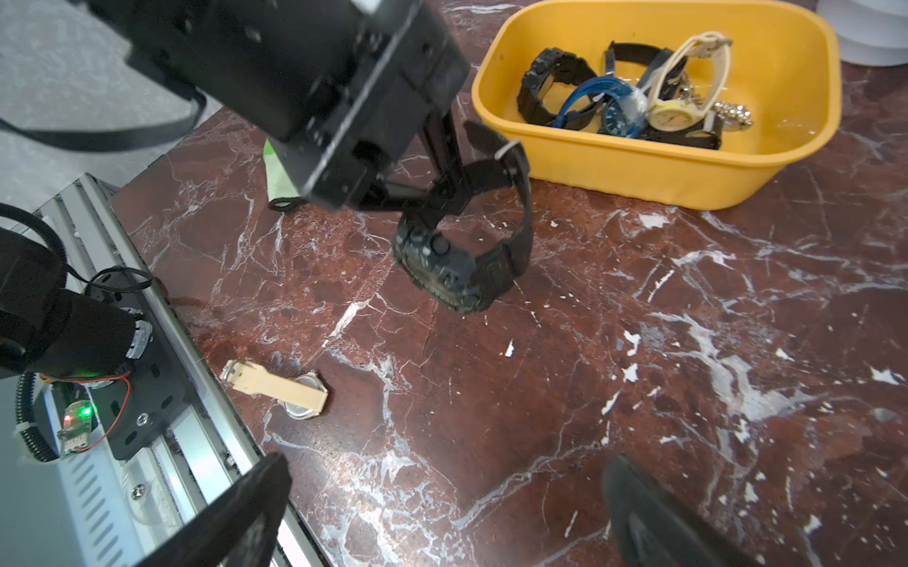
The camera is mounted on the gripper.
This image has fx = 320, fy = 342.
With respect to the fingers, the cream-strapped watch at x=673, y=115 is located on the right.
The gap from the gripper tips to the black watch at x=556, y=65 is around 0.338 m.
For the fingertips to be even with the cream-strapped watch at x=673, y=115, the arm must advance 0.225 m.
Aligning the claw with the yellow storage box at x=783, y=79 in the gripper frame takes 0.273 m right and 0.112 m up.
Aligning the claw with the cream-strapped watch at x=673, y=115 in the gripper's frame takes 0.182 m right and 0.088 m up.
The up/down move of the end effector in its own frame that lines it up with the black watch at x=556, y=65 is 0.126 m up.
